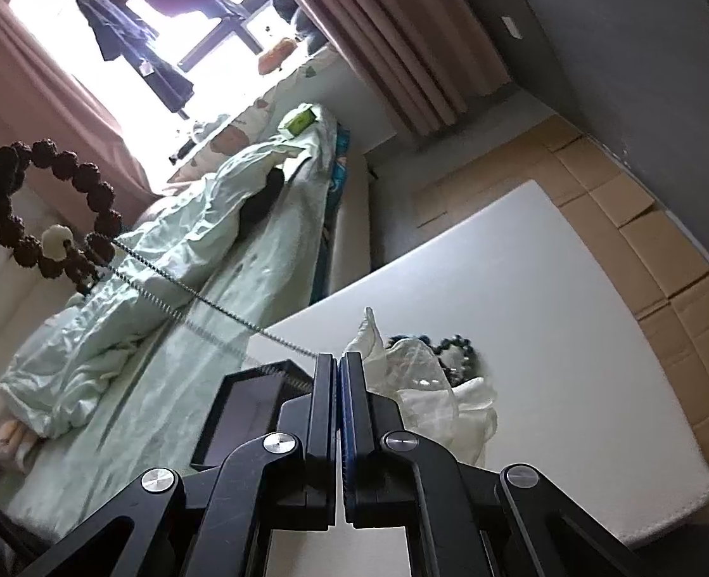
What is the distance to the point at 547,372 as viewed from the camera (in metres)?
0.25

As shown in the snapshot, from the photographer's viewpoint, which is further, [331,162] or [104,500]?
[331,162]

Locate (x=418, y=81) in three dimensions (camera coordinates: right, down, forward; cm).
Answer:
(28.2, -86.8, 147.5)

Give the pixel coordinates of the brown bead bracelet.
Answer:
(64, 210)

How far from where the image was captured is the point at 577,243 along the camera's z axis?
29.8 cm

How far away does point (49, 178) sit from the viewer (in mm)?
1850

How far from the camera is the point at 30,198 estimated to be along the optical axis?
77.19 inches

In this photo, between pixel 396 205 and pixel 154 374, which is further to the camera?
pixel 396 205

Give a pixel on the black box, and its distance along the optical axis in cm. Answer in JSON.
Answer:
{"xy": [244, 412], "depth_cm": 35.9}

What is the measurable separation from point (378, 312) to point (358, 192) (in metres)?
1.05

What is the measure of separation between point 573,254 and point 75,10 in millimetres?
3193

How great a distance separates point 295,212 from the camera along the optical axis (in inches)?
35.72

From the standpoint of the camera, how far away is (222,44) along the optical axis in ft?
7.54

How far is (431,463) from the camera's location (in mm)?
72

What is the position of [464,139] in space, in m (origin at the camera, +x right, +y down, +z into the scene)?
(0.476, -0.624, 1.534)

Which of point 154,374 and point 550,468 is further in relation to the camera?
point 154,374

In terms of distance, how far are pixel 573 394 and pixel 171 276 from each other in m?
0.88

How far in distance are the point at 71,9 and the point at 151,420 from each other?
2.90 meters

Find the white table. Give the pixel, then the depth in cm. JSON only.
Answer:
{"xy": [549, 286], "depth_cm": 29.5}

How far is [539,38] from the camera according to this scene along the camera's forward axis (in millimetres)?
909

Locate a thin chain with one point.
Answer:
(201,298)
